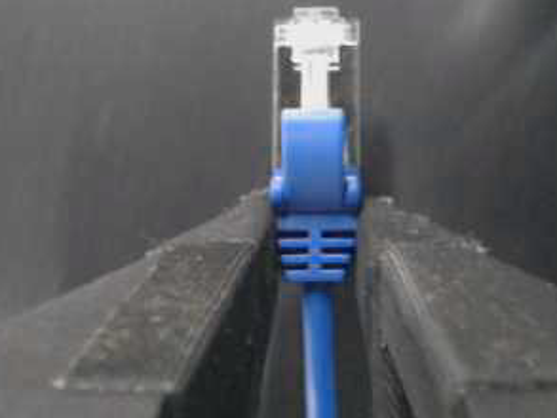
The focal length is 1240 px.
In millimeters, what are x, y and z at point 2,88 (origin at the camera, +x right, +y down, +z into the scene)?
(-43, -19, 195)

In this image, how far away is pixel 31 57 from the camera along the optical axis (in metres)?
0.196

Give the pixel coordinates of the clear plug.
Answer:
(316,63)

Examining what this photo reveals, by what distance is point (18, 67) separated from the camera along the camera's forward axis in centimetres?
19.6

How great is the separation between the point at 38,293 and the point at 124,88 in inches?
1.36

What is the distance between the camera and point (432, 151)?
0.631 feet

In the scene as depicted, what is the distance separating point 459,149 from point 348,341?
0.113ft

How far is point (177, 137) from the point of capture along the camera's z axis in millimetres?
194

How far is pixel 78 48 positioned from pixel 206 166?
1.08 inches

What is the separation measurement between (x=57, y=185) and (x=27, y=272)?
0.014 metres

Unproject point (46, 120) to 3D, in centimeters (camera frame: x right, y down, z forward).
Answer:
(-3.6, -1.4, 19.5)

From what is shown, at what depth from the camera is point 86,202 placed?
0.635ft

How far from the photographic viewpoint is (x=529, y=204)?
0.625 ft

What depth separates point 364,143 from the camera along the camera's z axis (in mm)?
193

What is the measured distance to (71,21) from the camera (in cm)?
19.6
